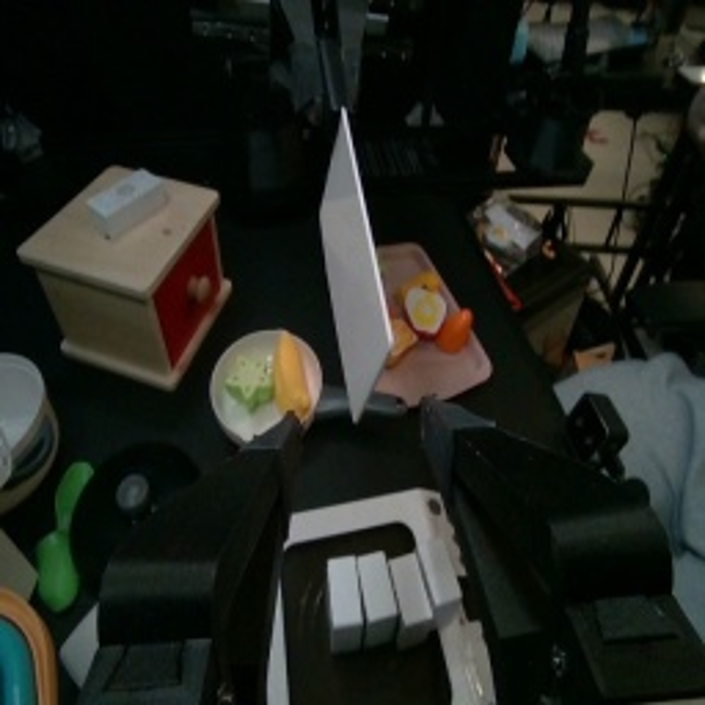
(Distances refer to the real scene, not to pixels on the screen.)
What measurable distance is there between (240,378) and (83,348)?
8.06 inches

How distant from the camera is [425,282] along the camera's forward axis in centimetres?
58.5

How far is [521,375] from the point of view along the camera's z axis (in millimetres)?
529

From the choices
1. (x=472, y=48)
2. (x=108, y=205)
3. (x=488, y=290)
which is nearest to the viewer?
(x=108, y=205)

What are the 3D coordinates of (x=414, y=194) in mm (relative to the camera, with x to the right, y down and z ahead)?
(106, -211, 748)

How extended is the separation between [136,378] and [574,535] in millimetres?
514

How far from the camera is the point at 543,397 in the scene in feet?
1.676

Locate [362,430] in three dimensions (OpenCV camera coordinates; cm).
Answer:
(1.0, 6.1, 47.2)

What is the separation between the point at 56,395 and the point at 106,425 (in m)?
0.074

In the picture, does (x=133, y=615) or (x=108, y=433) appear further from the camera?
(x=108, y=433)

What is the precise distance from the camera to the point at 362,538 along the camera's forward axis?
1.215 feet

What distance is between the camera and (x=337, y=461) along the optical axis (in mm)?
451

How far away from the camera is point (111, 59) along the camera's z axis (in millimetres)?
734

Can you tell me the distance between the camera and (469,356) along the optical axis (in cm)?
53.9

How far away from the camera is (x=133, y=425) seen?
0.465 metres

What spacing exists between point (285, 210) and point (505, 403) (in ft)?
1.355

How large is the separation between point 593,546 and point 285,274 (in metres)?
0.574

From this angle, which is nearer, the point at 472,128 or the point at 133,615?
the point at 133,615

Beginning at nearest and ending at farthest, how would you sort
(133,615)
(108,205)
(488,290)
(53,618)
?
1. (133,615)
2. (53,618)
3. (108,205)
4. (488,290)

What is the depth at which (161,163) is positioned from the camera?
30.07 inches

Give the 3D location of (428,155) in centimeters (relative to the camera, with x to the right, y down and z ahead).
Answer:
(14.6, -29.3, 84.0)

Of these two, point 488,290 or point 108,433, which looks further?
point 488,290

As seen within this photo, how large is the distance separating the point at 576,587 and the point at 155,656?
6.9cm
